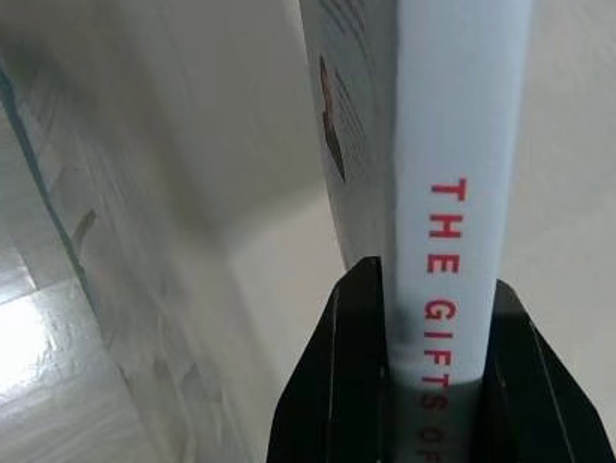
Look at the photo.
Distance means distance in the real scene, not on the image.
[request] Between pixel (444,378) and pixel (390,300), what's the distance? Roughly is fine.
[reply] 13mm
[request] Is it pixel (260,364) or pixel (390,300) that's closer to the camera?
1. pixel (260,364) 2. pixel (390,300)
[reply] 2
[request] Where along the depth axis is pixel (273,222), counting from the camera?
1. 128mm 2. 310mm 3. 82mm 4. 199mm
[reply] 2
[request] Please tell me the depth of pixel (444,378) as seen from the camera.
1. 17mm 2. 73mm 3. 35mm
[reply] 2
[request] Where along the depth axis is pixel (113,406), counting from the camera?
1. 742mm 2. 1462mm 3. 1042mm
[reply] 1
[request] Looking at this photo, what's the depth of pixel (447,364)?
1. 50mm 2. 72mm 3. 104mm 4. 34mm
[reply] 2
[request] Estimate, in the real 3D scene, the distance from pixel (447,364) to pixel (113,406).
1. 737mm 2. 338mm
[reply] 1
